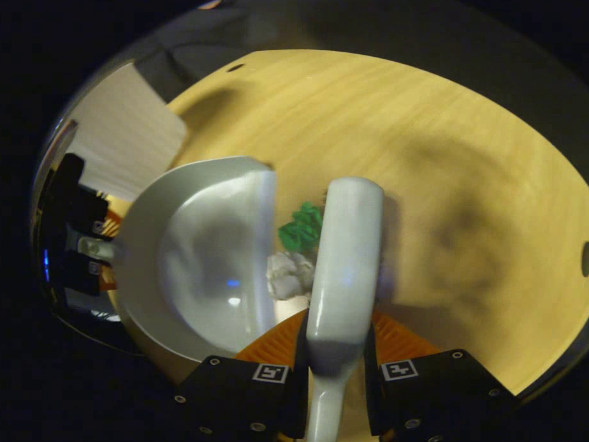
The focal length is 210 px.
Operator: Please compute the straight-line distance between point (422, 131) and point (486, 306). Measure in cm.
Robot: 18.9 cm
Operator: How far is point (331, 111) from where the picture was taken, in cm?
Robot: 19.0 cm
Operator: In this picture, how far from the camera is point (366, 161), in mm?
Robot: 160 mm
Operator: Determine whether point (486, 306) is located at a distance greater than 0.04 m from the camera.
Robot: yes
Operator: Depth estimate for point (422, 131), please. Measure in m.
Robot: 0.151 m
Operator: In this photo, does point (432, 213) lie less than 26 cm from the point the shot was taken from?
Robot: yes
